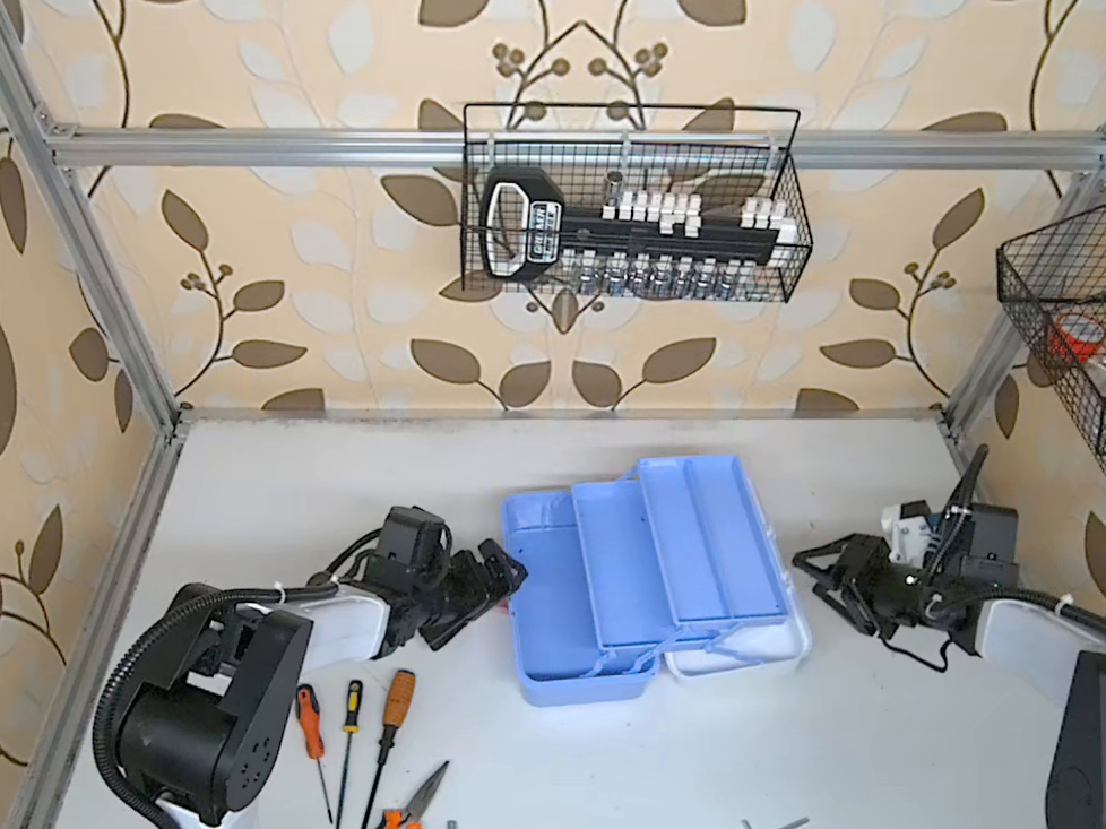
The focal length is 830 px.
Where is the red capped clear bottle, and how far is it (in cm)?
(1080, 342), 82.1 cm
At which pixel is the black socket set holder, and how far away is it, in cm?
(637, 242), 85.2 cm
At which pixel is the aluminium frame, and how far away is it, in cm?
(1104, 156), 92.7 cm
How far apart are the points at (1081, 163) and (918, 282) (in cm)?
21.0
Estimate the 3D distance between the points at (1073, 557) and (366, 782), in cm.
88.9
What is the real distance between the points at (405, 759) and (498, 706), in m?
0.12
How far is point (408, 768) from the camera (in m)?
0.90
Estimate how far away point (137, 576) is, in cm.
107.9
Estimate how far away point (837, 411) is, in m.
1.26
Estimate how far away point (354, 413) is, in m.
1.25
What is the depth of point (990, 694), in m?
0.95
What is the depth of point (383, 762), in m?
0.90
